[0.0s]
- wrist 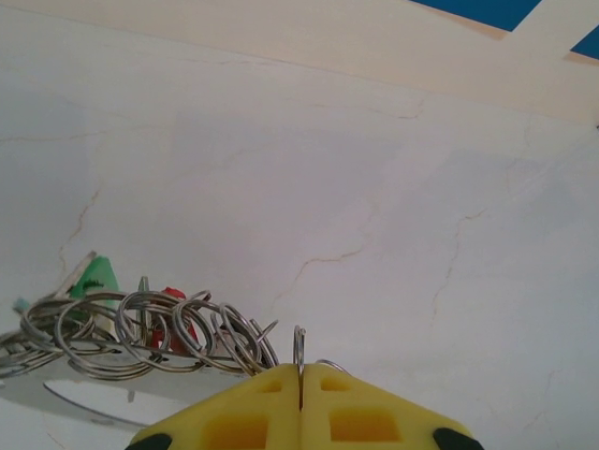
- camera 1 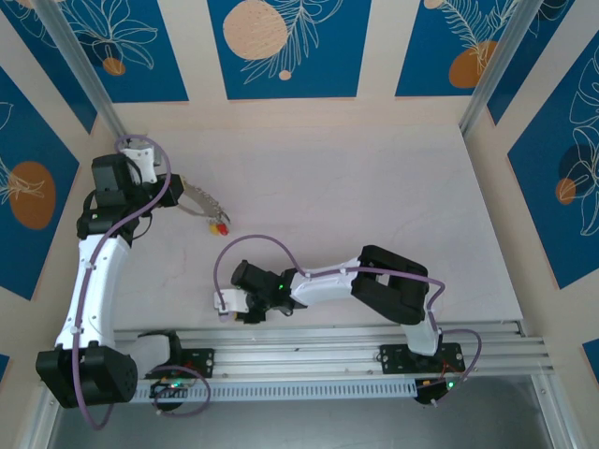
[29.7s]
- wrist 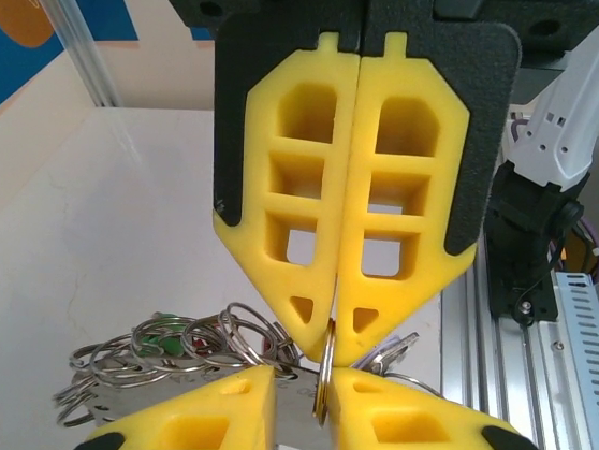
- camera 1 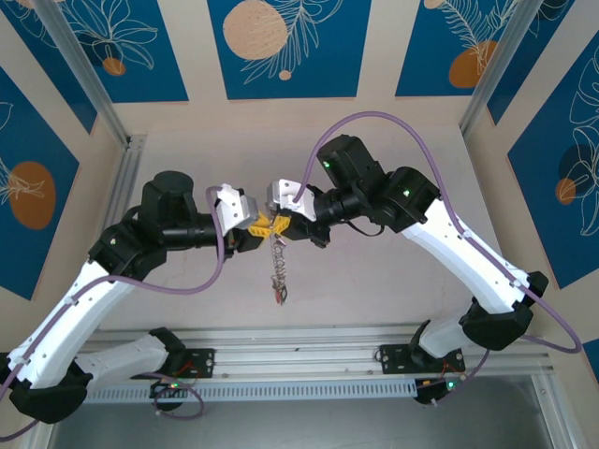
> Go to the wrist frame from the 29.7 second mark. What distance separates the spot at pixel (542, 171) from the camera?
408 mm.
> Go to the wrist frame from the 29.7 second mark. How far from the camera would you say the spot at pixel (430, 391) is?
432 mm.
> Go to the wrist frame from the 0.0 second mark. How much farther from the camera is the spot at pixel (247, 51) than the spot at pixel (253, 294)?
144 mm.
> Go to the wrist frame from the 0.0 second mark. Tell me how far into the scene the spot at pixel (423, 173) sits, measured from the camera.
567 mm.
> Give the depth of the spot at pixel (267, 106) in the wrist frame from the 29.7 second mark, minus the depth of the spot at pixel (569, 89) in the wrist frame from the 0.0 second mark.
-645 mm.
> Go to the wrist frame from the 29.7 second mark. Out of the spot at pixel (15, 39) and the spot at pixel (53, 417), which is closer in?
The spot at pixel (53, 417).
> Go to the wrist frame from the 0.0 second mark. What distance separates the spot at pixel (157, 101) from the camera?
453 mm.
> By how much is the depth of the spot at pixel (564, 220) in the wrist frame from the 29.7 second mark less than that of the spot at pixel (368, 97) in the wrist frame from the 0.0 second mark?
171 mm.
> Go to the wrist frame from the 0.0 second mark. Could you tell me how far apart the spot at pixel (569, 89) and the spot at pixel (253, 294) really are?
671 mm.
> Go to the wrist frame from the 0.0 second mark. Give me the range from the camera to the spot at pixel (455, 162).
607 mm.
